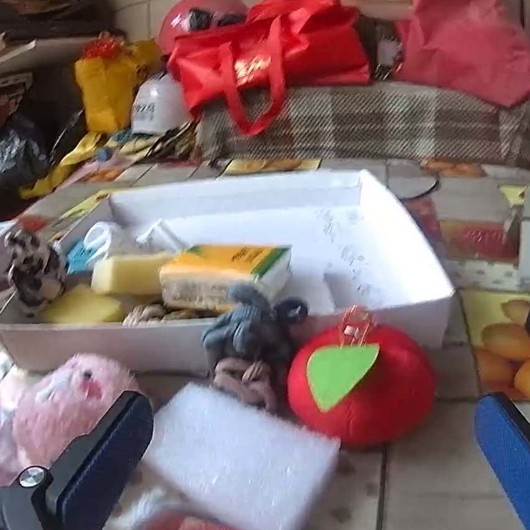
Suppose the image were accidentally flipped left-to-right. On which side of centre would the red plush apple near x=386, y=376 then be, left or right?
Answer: Left
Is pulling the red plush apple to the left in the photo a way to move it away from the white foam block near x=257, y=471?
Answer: No
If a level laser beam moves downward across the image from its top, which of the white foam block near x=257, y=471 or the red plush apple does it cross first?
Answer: The red plush apple
